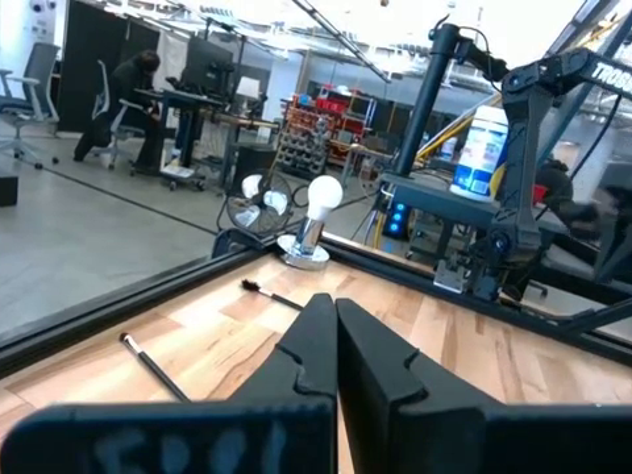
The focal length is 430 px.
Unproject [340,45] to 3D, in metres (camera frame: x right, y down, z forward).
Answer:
(0.201, -1.610, 3.596)

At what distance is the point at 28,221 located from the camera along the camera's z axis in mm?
1993

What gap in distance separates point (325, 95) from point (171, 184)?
1489mm

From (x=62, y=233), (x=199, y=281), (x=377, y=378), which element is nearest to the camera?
(x=377, y=378)

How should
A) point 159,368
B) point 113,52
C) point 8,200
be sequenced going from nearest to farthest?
point 159,368 < point 8,200 < point 113,52

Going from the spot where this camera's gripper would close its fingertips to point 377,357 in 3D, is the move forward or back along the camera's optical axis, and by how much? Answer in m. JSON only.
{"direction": "back", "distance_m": 0.037}

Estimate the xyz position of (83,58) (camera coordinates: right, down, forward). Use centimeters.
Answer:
(-171.7, -131.7, 306.9)

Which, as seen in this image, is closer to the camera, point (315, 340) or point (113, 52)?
point (315, 340)

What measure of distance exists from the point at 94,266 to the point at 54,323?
63.78 inches

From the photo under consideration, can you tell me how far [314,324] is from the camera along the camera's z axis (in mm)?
87

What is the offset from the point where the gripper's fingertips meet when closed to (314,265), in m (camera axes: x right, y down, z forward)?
(-0.009, 0.016, 0.431)

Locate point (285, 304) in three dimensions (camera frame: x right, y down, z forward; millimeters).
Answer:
(-33, 70, 441)

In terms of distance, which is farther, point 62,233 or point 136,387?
point 62,233

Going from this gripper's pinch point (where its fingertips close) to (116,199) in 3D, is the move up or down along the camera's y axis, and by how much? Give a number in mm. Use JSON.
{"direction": "up", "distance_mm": 245}

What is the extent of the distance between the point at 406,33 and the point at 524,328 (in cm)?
339.3

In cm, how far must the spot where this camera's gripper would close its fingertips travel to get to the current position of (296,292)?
36.4

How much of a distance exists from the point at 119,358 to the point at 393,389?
301 millimetres

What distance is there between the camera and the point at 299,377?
65mm

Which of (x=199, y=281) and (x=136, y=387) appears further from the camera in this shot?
(x=199, y=281)

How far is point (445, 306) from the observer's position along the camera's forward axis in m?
0.54

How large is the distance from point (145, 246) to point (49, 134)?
2.10 m

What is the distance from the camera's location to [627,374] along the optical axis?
49.5 cm

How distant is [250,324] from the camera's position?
1.292ft

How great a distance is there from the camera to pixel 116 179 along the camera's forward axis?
9.262 ft

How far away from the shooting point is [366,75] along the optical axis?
361.6 cm

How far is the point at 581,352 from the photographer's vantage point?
1.696 ft

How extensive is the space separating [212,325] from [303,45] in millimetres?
3741
